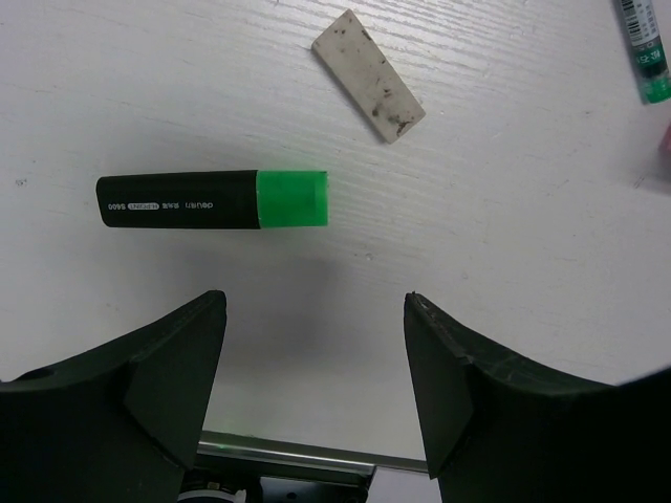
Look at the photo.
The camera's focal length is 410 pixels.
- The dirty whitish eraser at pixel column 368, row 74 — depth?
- I'd say 17.2 cm.
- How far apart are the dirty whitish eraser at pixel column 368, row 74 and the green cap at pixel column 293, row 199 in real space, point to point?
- Straight line: 6.2 cm.
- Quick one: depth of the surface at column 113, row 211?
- I'd say 18.7 cm.
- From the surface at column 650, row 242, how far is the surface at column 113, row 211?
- Around 27.6 cm.
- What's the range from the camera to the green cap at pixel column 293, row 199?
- Close to 18.7 cm.
